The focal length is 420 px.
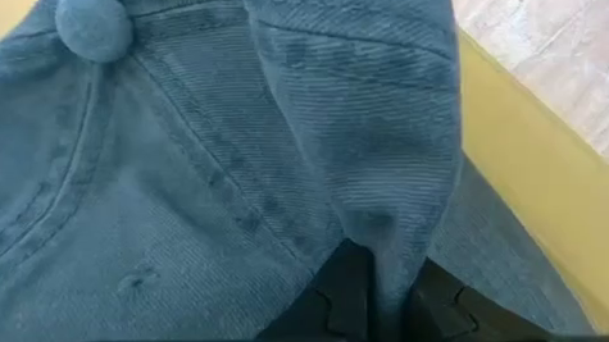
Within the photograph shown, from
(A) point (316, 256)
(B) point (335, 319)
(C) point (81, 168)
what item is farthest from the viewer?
(C) point (81, 168)

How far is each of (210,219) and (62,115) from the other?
63 mm

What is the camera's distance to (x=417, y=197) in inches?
3.49

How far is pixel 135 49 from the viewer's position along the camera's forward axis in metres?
0.137

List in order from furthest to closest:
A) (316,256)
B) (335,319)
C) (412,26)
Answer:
(316,256) → (412,26) → (335,319)

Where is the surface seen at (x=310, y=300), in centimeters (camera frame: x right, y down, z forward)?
(0.1, 2.2, 6.9)

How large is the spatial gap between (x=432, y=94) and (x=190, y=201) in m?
0.080

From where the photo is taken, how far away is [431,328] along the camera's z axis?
2.49 inches

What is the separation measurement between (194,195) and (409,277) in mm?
77

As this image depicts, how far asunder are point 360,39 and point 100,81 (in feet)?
0.304

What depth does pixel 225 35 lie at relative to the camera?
0.431 feet

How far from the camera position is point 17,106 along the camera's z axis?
0.474 ft

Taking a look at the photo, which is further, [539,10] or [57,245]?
[539,10]

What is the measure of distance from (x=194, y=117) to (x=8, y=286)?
0.264ft

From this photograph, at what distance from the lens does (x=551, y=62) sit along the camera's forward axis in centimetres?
15.5

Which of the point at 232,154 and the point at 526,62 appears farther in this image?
the point at 526,62

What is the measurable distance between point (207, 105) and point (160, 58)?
2.2cm

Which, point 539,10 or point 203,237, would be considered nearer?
point 203,237

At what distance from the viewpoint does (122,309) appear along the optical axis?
12.8 cm

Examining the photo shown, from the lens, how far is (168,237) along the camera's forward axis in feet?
0.425

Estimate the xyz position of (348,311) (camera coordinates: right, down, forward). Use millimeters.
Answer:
(7, 22, 65)

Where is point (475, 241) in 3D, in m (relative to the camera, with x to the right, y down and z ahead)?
(0.051, 0.021, 0.122)

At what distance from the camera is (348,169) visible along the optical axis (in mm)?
96
